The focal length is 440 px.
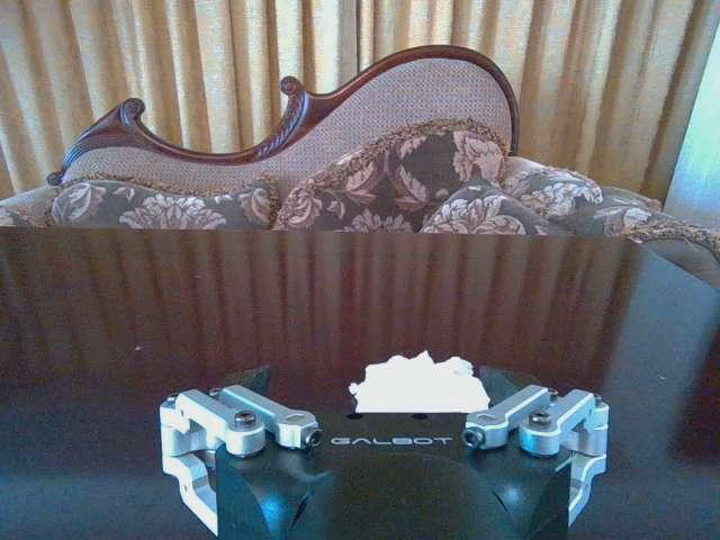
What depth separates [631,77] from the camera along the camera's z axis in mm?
2041

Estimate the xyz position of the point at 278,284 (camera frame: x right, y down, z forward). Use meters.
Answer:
(-0.063, 0.010, 0.363)

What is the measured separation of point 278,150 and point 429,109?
547 mm

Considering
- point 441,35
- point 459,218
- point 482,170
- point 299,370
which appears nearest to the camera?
point 299,370

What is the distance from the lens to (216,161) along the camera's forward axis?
159.0 cm

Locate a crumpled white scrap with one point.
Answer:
[419, 384]

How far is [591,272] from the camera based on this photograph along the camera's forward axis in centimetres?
40.1

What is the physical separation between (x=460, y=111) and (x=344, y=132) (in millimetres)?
397

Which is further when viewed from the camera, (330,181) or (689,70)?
(689,70)

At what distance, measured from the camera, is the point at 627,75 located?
203.7cm

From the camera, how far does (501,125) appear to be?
60.13 inches

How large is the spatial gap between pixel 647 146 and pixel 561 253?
7.044 ft

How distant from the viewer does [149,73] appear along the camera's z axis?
1.96m

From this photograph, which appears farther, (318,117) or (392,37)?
(392,37)

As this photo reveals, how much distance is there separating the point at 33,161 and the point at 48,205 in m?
0.94

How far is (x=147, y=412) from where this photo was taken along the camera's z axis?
22.2 cm

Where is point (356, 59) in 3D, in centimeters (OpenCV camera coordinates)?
(0.2, -95.2, 196.0)

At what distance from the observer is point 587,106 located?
6.621 feet
